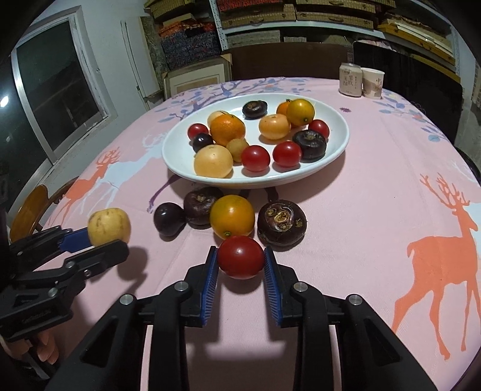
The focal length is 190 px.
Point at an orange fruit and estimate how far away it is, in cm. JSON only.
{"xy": [232, 215], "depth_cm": 13.8}
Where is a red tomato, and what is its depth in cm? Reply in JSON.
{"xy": [240, 256], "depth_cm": 10.7}
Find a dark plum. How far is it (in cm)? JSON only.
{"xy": [168, 218], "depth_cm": 16.1}
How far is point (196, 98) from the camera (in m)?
0.496
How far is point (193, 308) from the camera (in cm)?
6.8
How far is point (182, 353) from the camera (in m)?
0.046
